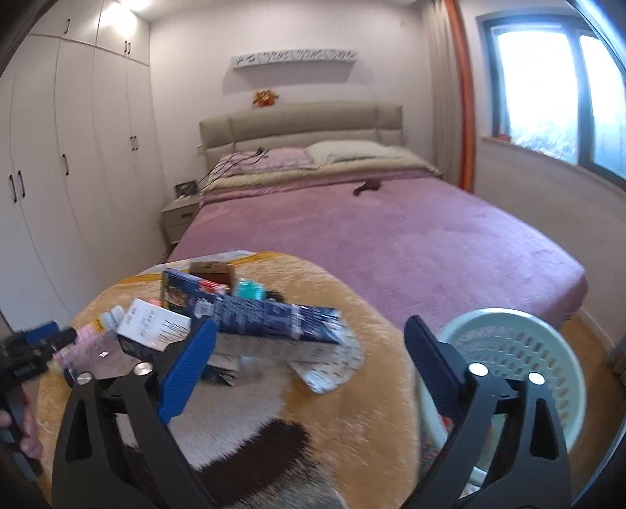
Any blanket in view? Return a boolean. True
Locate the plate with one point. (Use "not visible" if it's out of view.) not visible
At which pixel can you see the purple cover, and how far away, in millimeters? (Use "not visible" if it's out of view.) (391, 234), 884 mm
